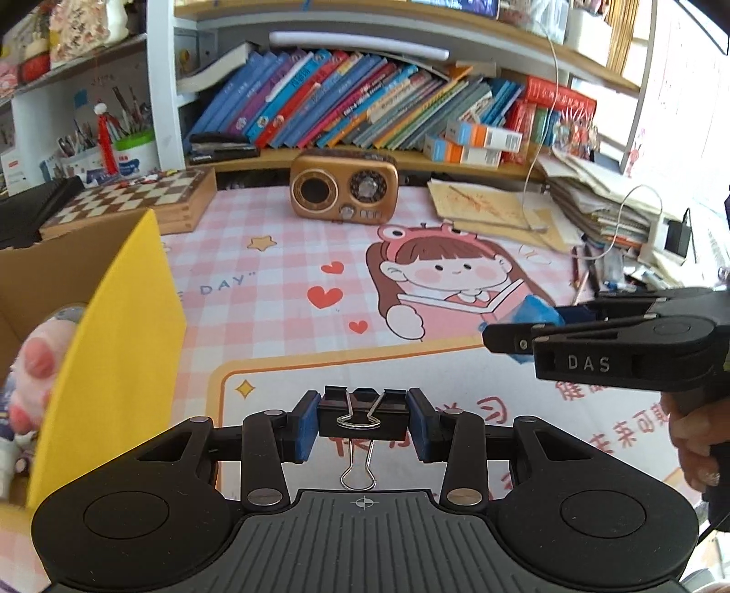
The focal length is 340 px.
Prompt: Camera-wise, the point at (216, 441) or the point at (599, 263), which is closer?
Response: The point at (216, 441).

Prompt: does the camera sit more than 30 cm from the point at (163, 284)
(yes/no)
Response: No.

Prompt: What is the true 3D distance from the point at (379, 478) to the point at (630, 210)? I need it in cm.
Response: Around 57.6 cm.

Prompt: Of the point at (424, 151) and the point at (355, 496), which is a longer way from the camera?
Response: The point at (424, 151).

